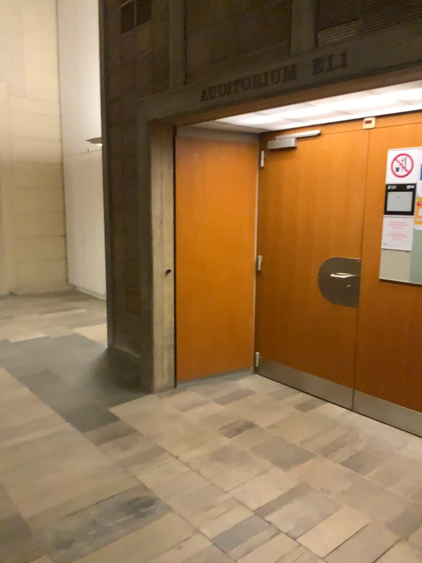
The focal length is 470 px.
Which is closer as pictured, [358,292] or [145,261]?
[358,292]

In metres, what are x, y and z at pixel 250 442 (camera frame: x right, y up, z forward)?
(0.26, -1.06, 2.99)

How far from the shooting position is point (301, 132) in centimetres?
361

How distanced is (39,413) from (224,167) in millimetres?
2361

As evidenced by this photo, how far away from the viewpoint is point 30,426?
3.14 meters

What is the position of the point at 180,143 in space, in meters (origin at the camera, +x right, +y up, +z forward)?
(-0.23, 1.03, 3.65)

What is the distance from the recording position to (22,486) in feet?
8.19

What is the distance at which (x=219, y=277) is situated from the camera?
13.1 feet

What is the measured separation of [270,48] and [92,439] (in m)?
2.69

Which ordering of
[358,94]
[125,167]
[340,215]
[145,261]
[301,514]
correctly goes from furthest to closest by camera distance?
[125,167]
[145,261]
[340,215]
[358,94]
[301,514]

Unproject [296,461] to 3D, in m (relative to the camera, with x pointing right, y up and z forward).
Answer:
(0.51, -1.10, 2.77)

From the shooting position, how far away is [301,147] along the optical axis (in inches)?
144

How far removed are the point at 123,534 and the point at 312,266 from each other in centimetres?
232

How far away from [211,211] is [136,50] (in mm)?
1563

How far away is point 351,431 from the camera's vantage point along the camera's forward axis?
10.3ft

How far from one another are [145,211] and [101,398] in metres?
1.48

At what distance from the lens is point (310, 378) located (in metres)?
3.80

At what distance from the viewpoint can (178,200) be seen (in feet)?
12.2

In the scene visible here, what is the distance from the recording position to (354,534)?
7.11 ft

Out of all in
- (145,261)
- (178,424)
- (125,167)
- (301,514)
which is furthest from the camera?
(125,167)

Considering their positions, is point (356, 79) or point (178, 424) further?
point (178, 424)

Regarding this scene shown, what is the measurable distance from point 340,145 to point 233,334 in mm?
1813

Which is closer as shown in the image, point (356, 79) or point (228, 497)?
point (356, 79)
